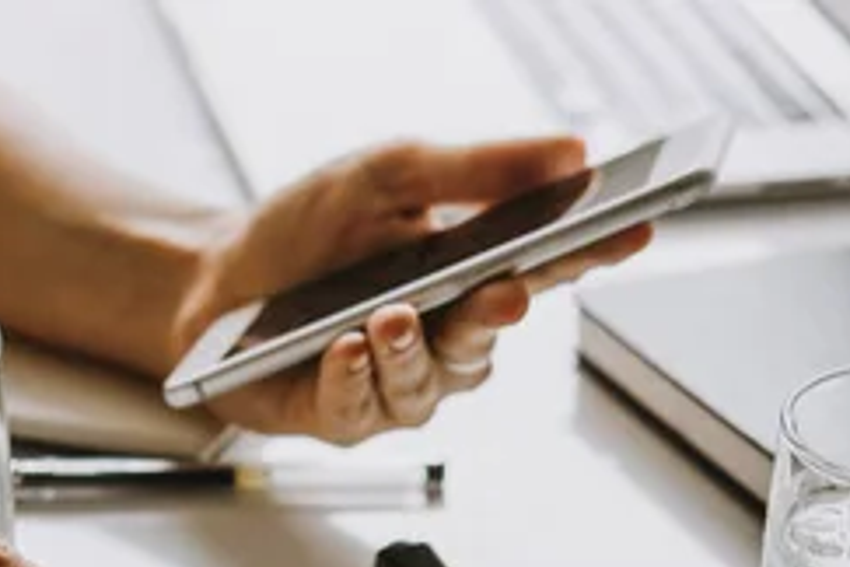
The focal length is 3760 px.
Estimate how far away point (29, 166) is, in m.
1.086
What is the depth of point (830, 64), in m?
1.197
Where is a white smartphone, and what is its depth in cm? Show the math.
Pixel: (452, 264)
Endpoints: (166, 383), (732, 131)
Size in the image = √((732 − 166)² + (383 − 131)²) = 620 px
Real size ≈ 15.9 cm
Distance from the camera = focal length × real size / size in the image = 3760 × 15.9 / 620 = 96.4 cm
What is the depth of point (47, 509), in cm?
98.6
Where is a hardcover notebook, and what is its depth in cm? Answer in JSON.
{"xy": [29, 372], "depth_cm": 103.7}
